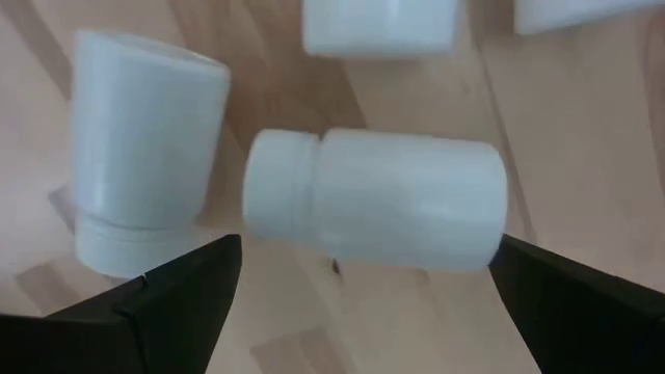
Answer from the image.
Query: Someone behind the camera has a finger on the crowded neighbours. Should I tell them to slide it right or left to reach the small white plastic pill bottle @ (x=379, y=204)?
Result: right
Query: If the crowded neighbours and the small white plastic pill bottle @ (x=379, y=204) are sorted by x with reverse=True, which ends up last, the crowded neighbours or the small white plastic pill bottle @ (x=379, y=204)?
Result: the crowded neighbours
